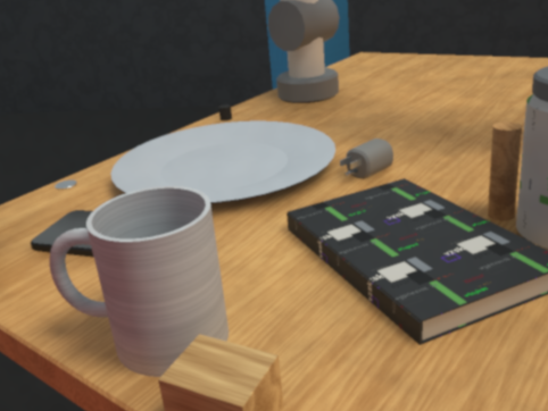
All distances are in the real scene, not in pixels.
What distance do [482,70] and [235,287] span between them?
0.69 meters

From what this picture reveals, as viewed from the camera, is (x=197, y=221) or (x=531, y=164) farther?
(x=531, y=164)

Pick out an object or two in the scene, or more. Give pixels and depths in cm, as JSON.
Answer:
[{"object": "book", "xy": [426, 258], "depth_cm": 40.8}, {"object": "cylinder", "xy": [504, 170], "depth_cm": 46.6}, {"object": "mug", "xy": [150, 274], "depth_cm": 31.4}, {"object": "block", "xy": [222, 394], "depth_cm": 28.1}]

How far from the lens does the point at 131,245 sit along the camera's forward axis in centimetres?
30.7

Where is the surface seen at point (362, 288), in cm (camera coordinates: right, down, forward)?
(6.0, 5.7, 40.3)

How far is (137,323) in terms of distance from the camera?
0.33 m

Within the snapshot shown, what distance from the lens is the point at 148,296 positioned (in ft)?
1.05

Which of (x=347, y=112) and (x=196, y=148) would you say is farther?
(x=347, y=112)

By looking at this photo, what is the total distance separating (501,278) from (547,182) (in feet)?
0.27

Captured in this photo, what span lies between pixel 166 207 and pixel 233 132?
369mm

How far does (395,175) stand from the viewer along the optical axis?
58.8 cm

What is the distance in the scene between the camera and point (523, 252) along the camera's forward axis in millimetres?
405

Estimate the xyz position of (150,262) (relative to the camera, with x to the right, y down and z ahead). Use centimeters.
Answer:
(-6.7, 3.1, 31.2)

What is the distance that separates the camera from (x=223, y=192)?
55.9cm

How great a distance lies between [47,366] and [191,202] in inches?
5.71

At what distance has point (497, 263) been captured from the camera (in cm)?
39.5

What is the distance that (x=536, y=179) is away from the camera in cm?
41.9

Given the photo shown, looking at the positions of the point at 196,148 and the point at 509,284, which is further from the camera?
the point at 196,148
